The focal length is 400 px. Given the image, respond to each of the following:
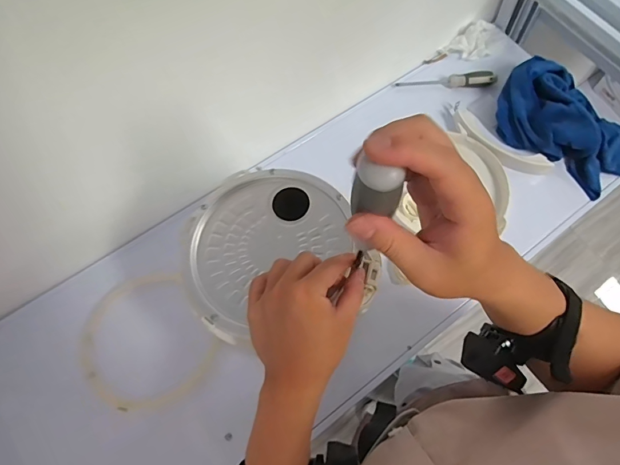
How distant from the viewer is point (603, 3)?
2.142 feet

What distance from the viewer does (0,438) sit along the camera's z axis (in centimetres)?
60.0

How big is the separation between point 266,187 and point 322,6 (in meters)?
0.464

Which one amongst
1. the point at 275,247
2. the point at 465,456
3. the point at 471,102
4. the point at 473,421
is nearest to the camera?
the point at 465,456

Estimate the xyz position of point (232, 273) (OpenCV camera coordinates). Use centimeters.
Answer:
(-7.8, 4.3, 43.3)

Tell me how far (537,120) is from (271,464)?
2.083 feet

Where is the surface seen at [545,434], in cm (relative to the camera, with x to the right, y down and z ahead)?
(16.3, 14.0, 25.5)

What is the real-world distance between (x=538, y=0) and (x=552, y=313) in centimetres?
70.8

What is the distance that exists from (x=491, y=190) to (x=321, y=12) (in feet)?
1.489

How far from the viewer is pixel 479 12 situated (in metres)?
0.730

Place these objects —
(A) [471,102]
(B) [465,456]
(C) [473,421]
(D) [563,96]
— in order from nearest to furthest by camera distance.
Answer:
(B) [465,456] < (C) [473,421] < (D) [563,96] < (A) [471,102]

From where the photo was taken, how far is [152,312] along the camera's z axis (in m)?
0.641

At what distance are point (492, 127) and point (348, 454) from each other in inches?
23.25

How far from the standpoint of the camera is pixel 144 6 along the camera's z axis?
0.720 m

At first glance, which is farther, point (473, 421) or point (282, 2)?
point (282, 2)

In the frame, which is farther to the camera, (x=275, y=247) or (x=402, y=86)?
(x=402, y=86)

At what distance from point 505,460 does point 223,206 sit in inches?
14.05

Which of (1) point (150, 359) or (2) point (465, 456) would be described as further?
(1) point (150, 359)

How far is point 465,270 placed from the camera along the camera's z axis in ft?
0.774

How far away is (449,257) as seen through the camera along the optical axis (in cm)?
23.4

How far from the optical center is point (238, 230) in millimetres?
451

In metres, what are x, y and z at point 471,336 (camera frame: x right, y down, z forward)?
(0.139, 0.090, 0.325)

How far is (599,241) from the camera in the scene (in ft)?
5.129
